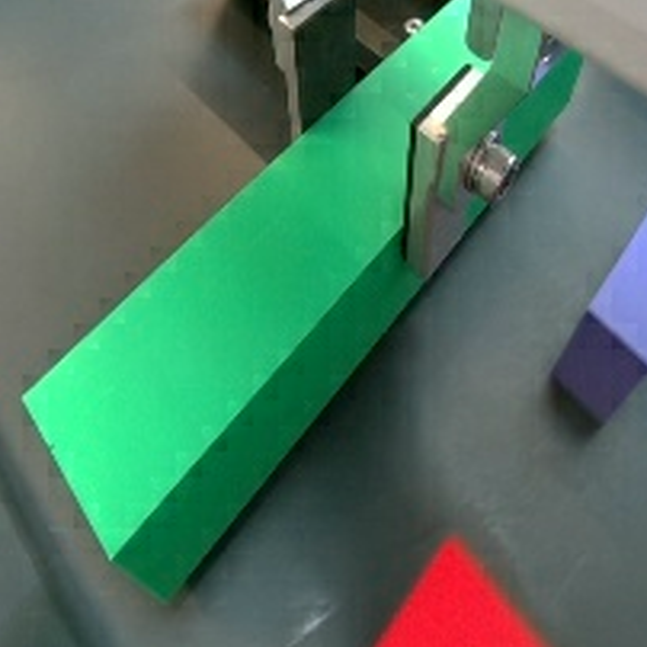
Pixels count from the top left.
Input: camera to the surface at <100, 552> distance pls
Answer in a sentence.
Output: That's 14.4cm.
Input: Estimate the distance from the camera to the surface at <177, 136>. Answer in a sentence.
Output: It's about 21.0cm away.
Input: The surface at <507, 229> is how far from the camera? Answer in a sentence.
Output: The surface at <507, 229> sits about 18.7cm away.
Input: Between the surface at <72, 75> and the surface at <450, 408>, which is nearer the lens? Answer in a sentence.
Output: The surface at <450, 408> is closest.
Input: What is the distance between the camera and the surface at <482, 177>? Answer in a sentence.
Output: I'd say 11.8cm.
